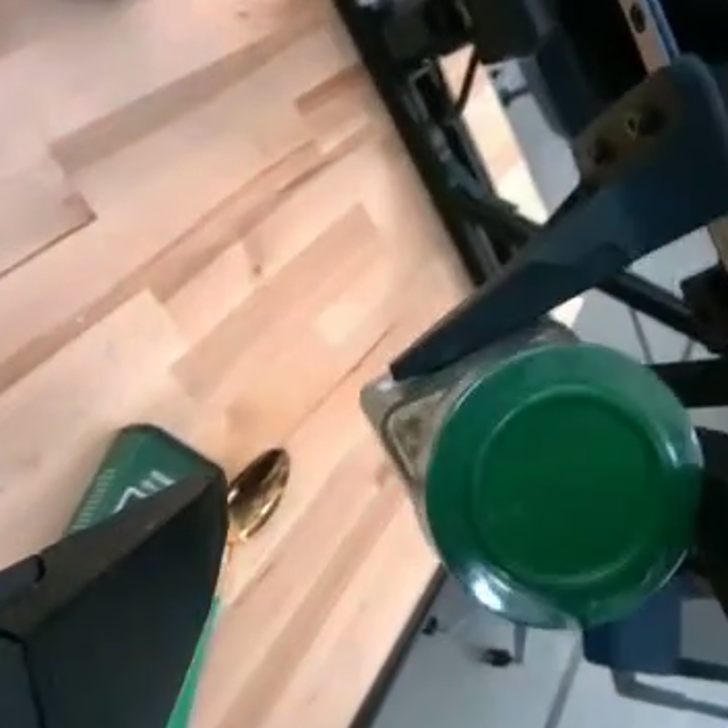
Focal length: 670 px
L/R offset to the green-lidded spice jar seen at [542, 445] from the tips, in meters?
right 0.01 meters
